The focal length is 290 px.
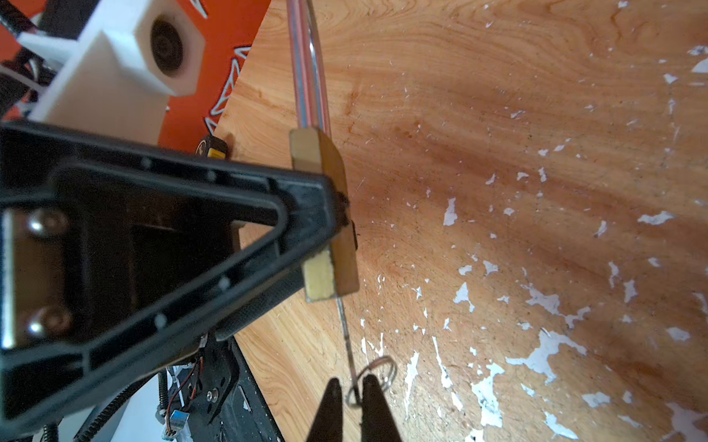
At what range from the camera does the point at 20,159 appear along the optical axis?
0.065 metres

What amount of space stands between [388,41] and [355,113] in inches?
2.89

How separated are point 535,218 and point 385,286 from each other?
11.1 cm

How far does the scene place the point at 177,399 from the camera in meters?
0.366

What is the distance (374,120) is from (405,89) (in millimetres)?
38

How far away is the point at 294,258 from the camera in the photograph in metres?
0.070

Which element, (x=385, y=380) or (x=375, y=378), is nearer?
(x=375, y=378)

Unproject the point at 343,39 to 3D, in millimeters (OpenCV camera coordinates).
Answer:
(-12, -201, 344)

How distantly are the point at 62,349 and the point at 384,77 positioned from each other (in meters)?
0.290

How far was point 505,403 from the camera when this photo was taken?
158 millimetres

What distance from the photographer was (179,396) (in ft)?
1.194

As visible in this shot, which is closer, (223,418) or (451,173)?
(451,173)

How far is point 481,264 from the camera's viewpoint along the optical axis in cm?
18.5

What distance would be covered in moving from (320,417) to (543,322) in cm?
14.1

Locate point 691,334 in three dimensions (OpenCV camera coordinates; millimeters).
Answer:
(146, 46, 124)

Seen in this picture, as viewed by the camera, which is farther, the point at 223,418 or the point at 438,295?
the point at 223,418

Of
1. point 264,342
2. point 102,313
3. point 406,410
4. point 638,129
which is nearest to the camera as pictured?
point 102,313

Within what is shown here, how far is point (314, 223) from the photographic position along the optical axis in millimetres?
72

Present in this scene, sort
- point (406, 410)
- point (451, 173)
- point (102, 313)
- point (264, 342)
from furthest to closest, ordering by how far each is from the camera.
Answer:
point (264, 342) → point (451, 173) → point (406, 410) → point (102, 313)

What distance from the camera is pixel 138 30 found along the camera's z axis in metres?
0.105

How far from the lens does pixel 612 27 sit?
173mm

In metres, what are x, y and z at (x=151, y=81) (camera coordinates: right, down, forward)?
(-0.083, -0.053, 0.118)
